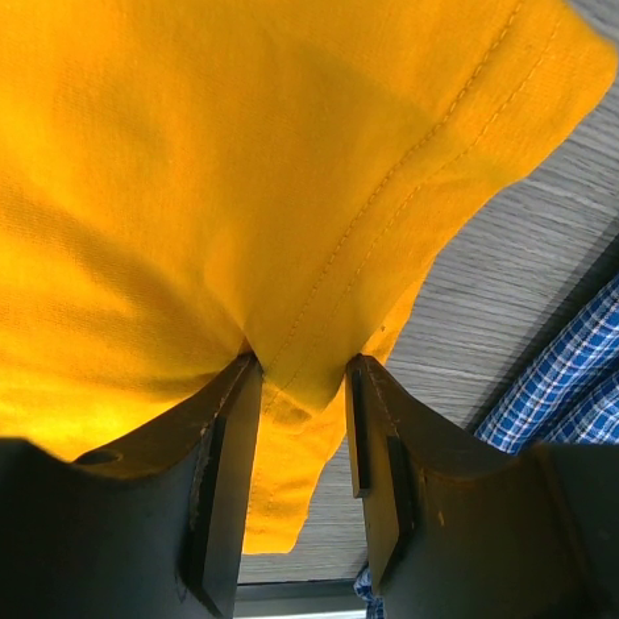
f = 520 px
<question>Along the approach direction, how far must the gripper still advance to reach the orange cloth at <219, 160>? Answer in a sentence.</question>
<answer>The forward offset of the orange cloth at <219, 160> from the gripper's fingertips along the tool axis is 1.0 cm.</answer>
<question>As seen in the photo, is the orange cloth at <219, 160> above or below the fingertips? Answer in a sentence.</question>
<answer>The orange cloth at <219, 160> appears above the fingertips in the photo.</answer>
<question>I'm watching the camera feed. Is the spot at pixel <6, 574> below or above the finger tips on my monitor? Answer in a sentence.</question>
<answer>The spot at pixel <6, 574> appears below the finger tips in the image.</answer>
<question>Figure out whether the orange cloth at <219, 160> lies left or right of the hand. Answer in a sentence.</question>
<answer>Compared with the jaws, the orange cloth at <219, 160> is off to the left.</answer>
